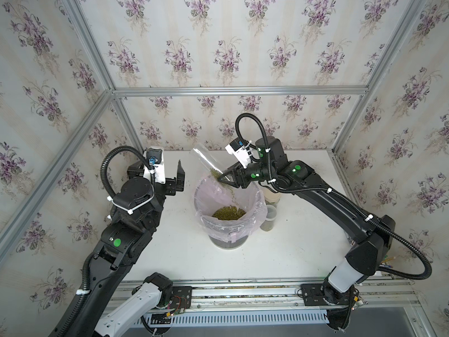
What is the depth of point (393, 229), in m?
0.449
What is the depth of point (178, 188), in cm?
57.2
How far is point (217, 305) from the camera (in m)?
0.733
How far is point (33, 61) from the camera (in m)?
0.599
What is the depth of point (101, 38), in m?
0.807
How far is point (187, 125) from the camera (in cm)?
114.4
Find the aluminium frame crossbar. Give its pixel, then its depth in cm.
(312, 89), 97.1 cm
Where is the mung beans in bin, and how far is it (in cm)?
(230, 213), 93.0 cm
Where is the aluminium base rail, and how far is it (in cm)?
(273, 303), 74.0 cm
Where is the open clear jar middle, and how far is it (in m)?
(271, 210), 0.878 m
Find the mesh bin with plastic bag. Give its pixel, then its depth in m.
(212, 194), 0.828 m
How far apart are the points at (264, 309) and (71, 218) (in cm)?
76.3
